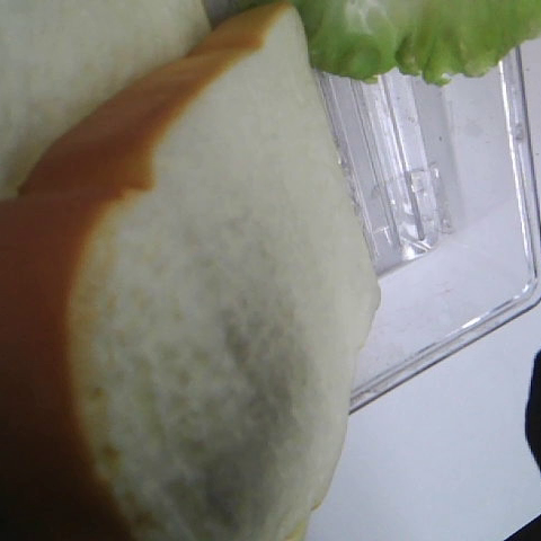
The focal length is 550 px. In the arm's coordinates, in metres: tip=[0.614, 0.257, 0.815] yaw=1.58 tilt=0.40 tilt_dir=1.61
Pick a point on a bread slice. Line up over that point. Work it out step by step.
Bread slice: at (44, 61)
Going straight down, the gripper lands at: (222, 258)
Offset right in the image ≈ -0.045 m
Offset up in the image ≈ 0.066 m
Image right, in the arm's axes = (cos(yaw), sin(yaw)) = (cos(1.58), sin(1.58)) = (-0.009, 1.000)
Image up, in the arm's axes = (-sin(yaw), cos(yaw)) = (-1.000, -0.009)
Move = offset right · image right + offset up · image up = -0.045 · (-0.009, 1.000) + 0.066 · (-1.000, -0.009) = (-0.066, -0.046) m
New position = tip + move = (0.614, 0.257) + (-0.066, -0.046) = (0.548, 0.211) m
Length of the move = √((-0.066)² + (-0.046)²) = 0.080 m
Lined up before moving (within 0.02 m)? 0.080 ≥ 0.02, so no
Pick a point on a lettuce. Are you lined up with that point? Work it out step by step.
Lettuce: at (434, 40)
Going straight down, the gripper lands at: (222, 258)
Offset right in the image ≈ 0.061 m
Offset up in the image ≈ 0.071 m
Image right, in the arm's axes = (cos(yaw), sin(yaw)) = (cos(1.58), sin(1.58)) = (-0.009, 1.000)
Image up, in the arm's axes = (-sin(yaw), cos(yaw)) = (-1.000, -0.009)
Move = offset right · image right + offset up · image up = 0.061 · (-0.009, 1.000) + 0.071 · (-1.000, -0.009) = (-0.072, 0.060) m
New position = tip + move = (0.614, 0.257) + (-0.072, 0.060) = (0.542, 0.317) m
Length of the move = √((-0.072)² + 0.060²) = 0.094 m
Lined up (within 0.02 m)? 0.094 ≥ 0.02, so no
